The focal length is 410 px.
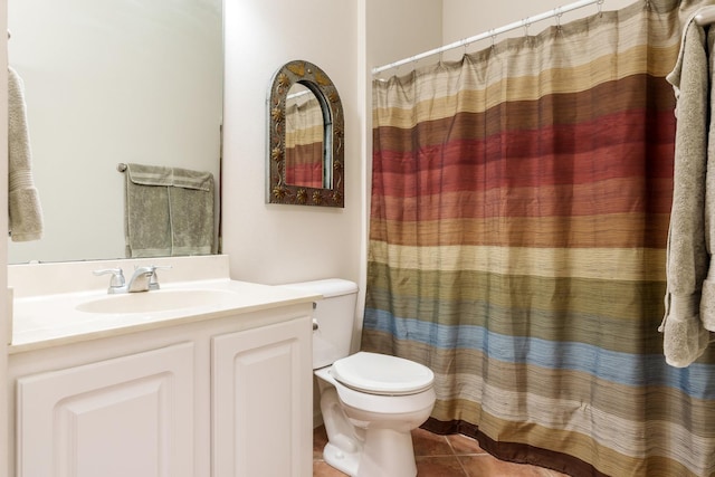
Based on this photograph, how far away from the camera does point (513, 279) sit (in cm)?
173

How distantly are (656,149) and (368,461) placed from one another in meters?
1.57

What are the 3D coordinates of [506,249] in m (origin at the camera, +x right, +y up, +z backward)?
(0.63, -0.05, -1.73)

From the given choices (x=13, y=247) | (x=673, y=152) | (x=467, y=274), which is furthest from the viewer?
(x=467, y=274)

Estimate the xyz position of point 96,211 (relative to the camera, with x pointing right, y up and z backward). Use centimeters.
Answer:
(-86, 9, -135)

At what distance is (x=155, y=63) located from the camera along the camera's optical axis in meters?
1.49

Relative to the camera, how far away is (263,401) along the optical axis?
3.88 feet

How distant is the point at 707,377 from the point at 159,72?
2.17 metres

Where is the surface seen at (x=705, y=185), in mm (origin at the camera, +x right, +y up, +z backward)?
(776, 117, -912)

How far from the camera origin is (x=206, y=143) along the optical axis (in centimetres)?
161

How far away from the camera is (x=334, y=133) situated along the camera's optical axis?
6.61 ft

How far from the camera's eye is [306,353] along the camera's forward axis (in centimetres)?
131

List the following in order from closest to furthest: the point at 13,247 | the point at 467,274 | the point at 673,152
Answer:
the point at 13,247 → the point at 673,152 → the point at 467,274

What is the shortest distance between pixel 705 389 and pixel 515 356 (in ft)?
2.00

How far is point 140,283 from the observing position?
133 centimetres

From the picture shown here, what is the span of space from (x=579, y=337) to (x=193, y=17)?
6.35 ft

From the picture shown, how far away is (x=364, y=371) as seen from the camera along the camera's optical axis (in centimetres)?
161

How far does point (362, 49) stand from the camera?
7.11 feet

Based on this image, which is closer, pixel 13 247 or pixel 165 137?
pixel 13 247

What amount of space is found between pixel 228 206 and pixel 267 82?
0.58m

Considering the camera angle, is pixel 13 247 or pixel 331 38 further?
pixel 331 38

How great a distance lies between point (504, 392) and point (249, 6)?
194cm
